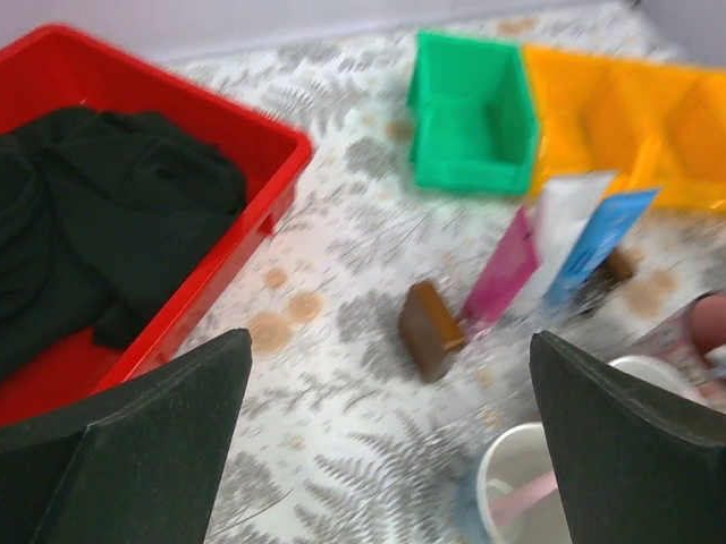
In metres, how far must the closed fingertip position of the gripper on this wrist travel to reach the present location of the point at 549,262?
0.242

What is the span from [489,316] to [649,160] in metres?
0.281

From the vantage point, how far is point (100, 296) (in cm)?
37.0

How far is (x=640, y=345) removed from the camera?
364 millimetres

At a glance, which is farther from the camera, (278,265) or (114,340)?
(278,265)

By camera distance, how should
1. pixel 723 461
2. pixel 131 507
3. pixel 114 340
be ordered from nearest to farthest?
1. pixel 723 461
2. pixel 131 507
3. pixel 114 340

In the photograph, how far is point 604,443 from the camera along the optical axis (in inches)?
3.71

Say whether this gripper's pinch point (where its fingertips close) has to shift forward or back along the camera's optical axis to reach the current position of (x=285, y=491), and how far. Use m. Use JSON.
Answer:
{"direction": "forward", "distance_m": 0.206}

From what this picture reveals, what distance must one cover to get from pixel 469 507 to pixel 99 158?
396 mm

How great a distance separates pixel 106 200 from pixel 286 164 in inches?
5.68

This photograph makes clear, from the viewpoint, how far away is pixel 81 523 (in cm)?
7.3

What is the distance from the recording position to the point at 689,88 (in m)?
0.562

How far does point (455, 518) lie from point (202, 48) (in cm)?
57.6

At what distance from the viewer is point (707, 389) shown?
11.87 inches

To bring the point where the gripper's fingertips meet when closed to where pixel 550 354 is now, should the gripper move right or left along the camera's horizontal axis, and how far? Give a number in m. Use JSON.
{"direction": "right", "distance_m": 0.042}

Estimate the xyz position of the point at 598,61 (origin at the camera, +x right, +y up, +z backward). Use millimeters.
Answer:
(270, 241, -539)

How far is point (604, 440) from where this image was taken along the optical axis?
0.094 metres

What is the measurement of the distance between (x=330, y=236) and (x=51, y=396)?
0.257m

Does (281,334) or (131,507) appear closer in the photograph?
(131,507)

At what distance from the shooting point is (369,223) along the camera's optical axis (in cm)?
48.8

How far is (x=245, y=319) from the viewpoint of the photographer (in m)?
0.424

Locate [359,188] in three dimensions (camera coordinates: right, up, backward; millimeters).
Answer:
(-3, 86, -511)

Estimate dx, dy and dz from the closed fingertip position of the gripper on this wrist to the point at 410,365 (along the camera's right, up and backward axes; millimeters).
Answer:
(32, -59, -264)

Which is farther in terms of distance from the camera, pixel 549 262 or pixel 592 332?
pixel 592 332

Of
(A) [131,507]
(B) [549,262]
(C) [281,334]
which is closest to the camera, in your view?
(A) [131,507]

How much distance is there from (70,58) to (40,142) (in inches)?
3.90

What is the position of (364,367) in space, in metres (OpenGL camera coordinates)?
(0.002, -0.081, -0.410)
